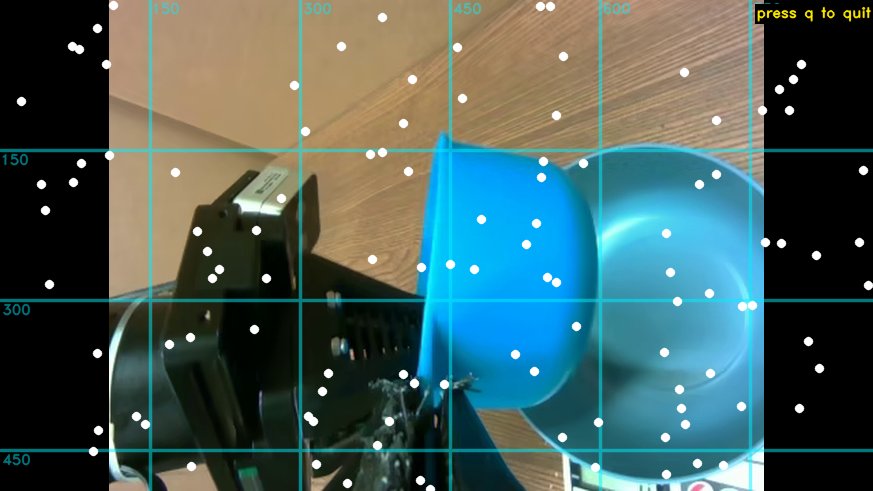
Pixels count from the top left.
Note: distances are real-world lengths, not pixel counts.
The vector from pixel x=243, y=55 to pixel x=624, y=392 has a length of 582 millimeters.
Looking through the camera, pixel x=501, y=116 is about 448 millimeters away.
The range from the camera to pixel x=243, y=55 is 571 millimeters.
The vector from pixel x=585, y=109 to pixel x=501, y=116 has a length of 96 millimeters.
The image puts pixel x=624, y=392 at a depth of 266 millimeters.
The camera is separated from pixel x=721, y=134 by 295 millimeters.
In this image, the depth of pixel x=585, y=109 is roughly 376 millimeters.
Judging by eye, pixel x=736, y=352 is 233 millimeters from the camera.
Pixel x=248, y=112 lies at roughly 705 millimeters from the camera.
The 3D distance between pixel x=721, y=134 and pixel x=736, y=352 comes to 150 millimeters.
